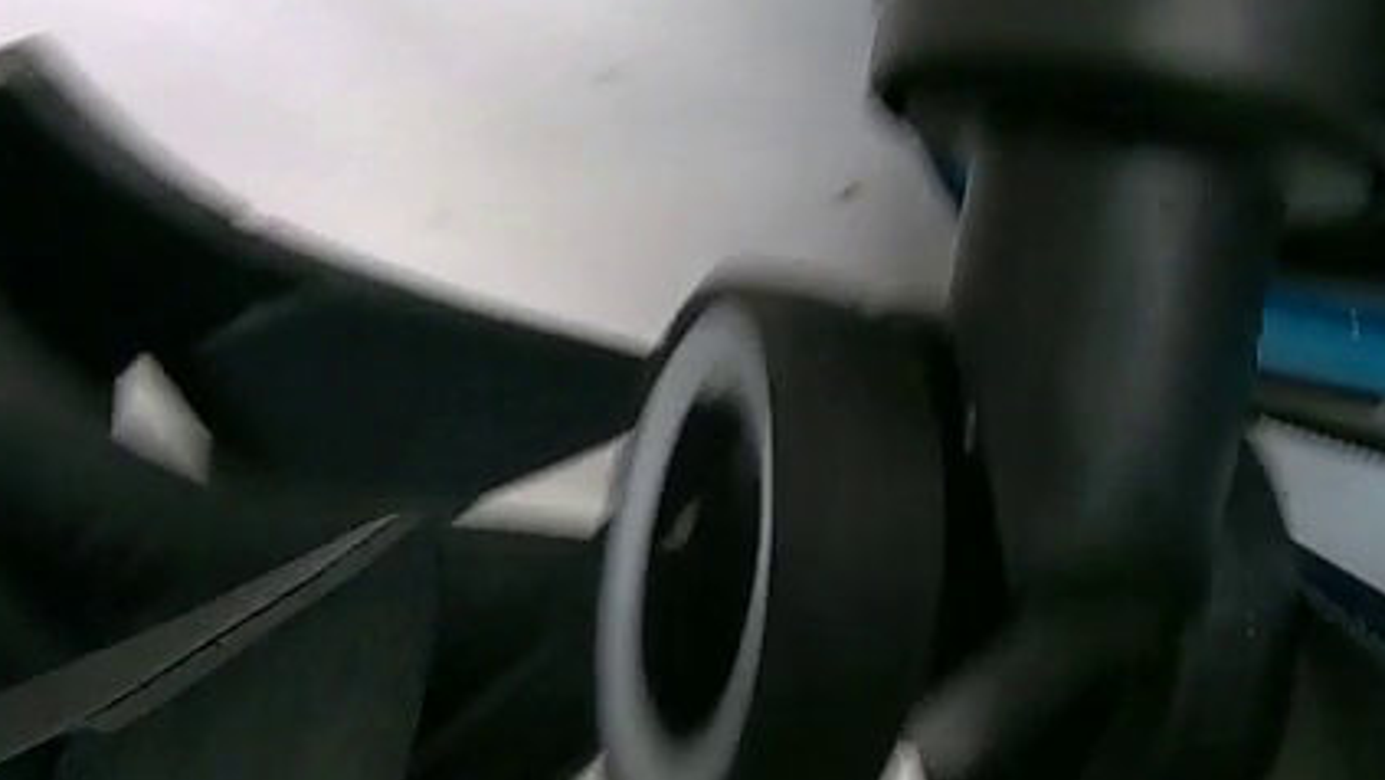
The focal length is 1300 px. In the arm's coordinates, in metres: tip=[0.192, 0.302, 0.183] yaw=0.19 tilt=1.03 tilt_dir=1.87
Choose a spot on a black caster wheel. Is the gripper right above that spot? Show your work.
Black caster wheel: pixel (780, 575)
Going straight down, the gripper lands at: (949, 550)
Error right in the picture ≈ 0.006 m (as if seen from straight overhead; perspective puts the point's pixel left of the landing spot)
Error up in the picture ≈ -0.004 m
Picture right, in the arm's axes = (cos(yaw), sin(yaw)) = (cos(0.19), sin(0.19)) = (0.982, 0.189)
Picture up, in the arm's axes = (-sin(yaw), cos(yaw)) = (-0.189, 0.982)
Move = error right · picture right + error up · picture up = 0.006 · (0.982, 0.189) + (-0.004) · (-0.189, 0.982) = (0.007, -0.003) m
Target = tip + move = (0.192, 0.302) + (0.007, -0.003) = (0.199, 0.299) m
Length of the move = √(0.007² + (-0.003)²) = 0.008 m
Lined up (within 0.02 m)? 0.008 < 0.02, so yes
